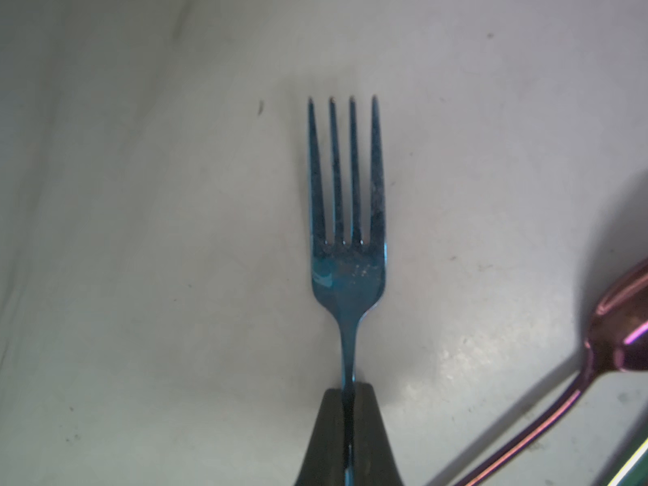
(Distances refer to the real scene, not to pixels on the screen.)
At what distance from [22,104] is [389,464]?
0.444 feet

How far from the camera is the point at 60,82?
0.263 ft

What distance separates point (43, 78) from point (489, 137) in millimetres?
127

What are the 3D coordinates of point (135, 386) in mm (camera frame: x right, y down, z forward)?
(-69, 50, 101)

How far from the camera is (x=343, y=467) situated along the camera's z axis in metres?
0.062

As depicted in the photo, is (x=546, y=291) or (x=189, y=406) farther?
(x=189, y=406)

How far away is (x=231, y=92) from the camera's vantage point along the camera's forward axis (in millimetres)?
76

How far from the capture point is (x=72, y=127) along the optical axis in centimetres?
8.3

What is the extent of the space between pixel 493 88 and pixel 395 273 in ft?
0.173

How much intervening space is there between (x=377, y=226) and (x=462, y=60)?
4.5cm

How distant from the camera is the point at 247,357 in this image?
0.307ft

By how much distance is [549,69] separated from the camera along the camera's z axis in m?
0.066

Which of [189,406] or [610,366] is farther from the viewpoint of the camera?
[189,406]

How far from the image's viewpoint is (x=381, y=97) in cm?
7.2

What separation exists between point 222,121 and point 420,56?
0.056 metres

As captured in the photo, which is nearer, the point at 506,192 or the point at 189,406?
the point at 506,192

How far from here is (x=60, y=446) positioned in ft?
0.365

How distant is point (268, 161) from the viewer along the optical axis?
0.260 feet

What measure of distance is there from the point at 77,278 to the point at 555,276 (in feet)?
0.496

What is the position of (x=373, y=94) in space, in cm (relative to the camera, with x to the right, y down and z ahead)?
(1.3, -3.7, 7.2)

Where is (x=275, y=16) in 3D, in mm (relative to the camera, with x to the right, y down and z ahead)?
(-13, -55, 71)
